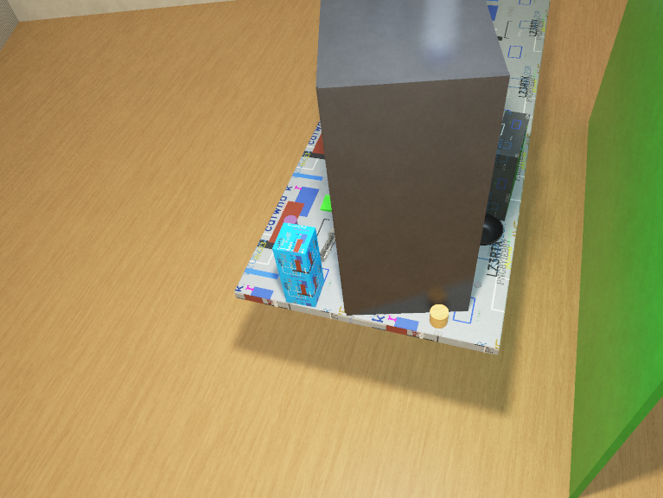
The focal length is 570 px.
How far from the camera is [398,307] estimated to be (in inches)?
48.97

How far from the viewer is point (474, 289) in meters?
1.29

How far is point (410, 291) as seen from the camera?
3.929 ft

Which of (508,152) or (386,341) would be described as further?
(386,341)

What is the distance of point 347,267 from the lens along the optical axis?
1.14m

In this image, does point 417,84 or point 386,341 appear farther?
point 386,341

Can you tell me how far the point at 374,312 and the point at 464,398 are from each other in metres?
0.80

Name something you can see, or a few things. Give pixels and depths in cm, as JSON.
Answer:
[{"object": "bolt", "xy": [328, 245], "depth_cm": 137.6}, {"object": "cylinder", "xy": [438, 316], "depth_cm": 120.9}, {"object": "box", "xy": [299, 264], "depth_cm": 117.6}]

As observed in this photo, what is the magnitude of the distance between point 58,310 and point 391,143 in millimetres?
1872

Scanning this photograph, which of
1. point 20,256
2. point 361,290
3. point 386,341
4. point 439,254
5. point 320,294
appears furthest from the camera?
point 20,256

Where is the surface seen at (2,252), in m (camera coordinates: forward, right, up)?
(2.507, -1.458, -0.013)

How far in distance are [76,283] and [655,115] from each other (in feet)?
7.08

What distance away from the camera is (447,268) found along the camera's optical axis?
113.3cm

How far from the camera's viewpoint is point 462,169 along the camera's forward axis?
929 millimetres

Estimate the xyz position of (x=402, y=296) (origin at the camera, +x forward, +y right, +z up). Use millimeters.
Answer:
(1210, 152, -101)

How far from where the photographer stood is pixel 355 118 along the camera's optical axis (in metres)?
0.85

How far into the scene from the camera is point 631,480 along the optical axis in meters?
1.68

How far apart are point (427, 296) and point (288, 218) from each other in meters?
0.36
